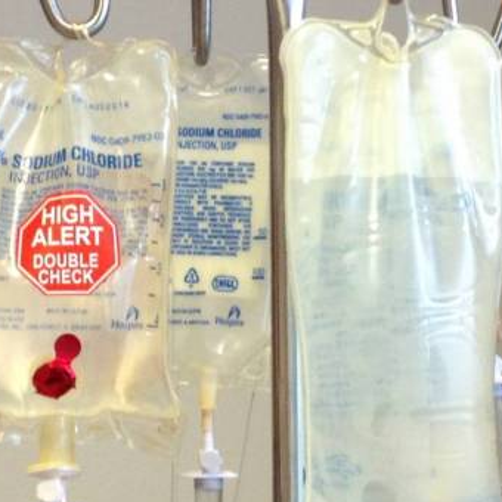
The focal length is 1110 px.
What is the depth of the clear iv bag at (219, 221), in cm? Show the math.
Opposite edges: (219, 56), (219, 383)
Actual span ~ 25.3 cm
Apparent span = 383 - 56 = 327 px
Distance = focal length * actual span / apparent span = 1110 * 25.3 / 327 = 85.9 cm
